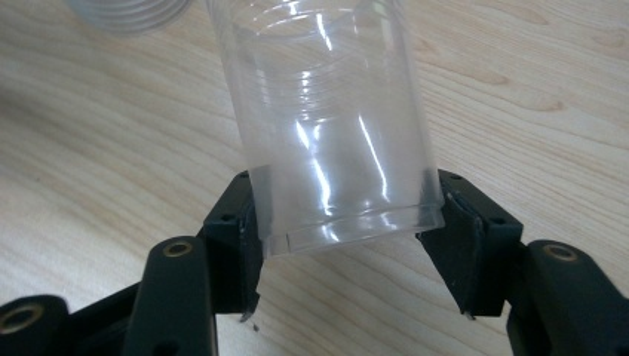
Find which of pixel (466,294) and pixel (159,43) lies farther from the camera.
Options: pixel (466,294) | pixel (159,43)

pixel (159,43)

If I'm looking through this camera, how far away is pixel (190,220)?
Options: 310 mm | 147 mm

147 mm

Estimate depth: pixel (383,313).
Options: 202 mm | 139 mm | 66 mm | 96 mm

139 mm

